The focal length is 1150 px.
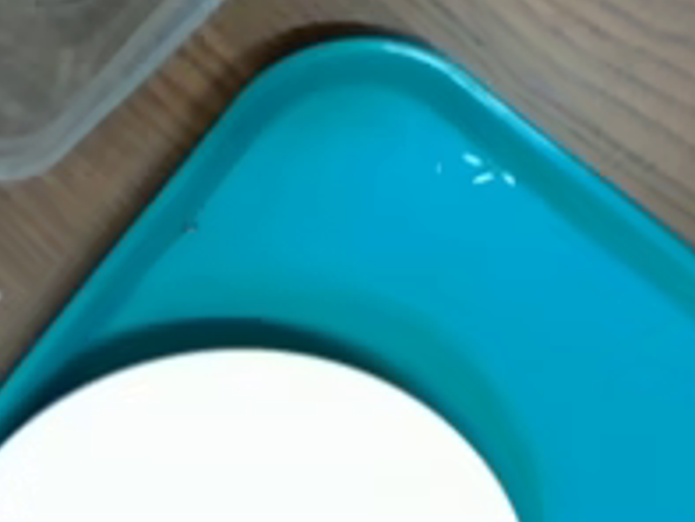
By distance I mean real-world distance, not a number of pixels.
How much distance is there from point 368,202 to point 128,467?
0.357 ft

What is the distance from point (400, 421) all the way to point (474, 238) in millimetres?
61

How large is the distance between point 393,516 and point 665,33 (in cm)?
17.4

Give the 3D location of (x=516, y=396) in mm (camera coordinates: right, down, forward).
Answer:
(55, 43, 374)

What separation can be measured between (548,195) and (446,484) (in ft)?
0.316

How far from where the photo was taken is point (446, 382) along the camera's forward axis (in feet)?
1.215

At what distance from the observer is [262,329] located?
0.359 metres

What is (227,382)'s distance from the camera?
0.354 metres

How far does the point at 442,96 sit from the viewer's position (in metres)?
0.339

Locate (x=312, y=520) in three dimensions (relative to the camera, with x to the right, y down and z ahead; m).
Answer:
(-0.011, 0.080, 0.371)

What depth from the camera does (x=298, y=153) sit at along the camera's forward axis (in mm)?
344

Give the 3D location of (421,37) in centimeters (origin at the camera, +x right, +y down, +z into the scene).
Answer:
(2.3, -6.8, 34.2)

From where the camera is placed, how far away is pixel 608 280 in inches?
14.44

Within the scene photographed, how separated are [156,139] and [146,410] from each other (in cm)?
8.2

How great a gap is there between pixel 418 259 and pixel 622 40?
0.305 ft

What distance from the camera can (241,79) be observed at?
0.340 meters

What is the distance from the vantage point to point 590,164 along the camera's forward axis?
14.09 inches

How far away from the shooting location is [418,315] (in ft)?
1.192
